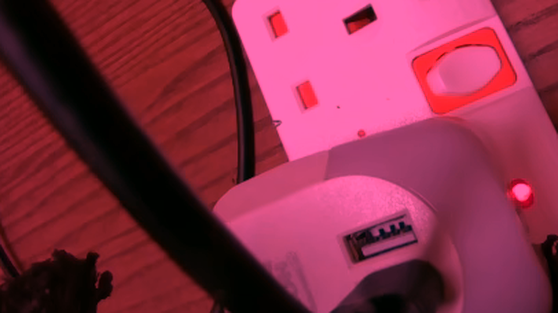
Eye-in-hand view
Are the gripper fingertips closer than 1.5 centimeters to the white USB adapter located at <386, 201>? no
